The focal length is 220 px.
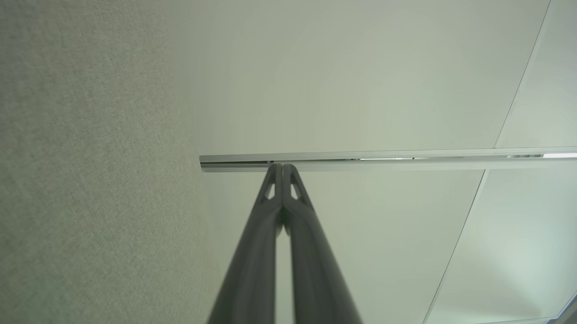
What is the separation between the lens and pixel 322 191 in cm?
81.1

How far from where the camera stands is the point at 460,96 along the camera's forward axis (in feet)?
2.236

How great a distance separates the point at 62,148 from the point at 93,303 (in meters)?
0.125

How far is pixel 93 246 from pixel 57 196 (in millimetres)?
52

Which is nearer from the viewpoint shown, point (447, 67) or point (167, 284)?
point (167, 284)

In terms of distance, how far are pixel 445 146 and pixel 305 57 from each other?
564 millimetres

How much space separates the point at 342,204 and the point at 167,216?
0.671 m

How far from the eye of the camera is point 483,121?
0.716m

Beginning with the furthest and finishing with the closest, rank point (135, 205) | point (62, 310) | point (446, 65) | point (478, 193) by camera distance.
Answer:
point (478, 193)
point (446, 65)
point (135, 205)
point (62, 310)

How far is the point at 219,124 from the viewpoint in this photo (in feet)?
2.270

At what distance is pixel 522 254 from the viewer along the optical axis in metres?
0.915

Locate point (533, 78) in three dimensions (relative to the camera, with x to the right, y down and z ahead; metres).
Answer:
(0.779, -0.235, 0.657)

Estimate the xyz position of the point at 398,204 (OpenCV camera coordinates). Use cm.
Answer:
(42.2, 19.8, 83.9)

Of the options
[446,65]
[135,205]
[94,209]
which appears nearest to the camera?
[94,209]

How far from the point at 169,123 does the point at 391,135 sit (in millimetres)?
658

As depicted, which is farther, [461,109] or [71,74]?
[461,109]

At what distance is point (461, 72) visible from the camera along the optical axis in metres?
0.651

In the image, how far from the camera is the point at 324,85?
0.653 meters

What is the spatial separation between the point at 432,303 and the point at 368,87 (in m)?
1.142

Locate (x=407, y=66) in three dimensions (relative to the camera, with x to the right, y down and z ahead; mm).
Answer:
(349, -254, 640)

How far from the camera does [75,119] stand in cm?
16.1

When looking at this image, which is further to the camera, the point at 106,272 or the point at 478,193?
the point at 478,193

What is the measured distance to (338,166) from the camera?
0.771 m
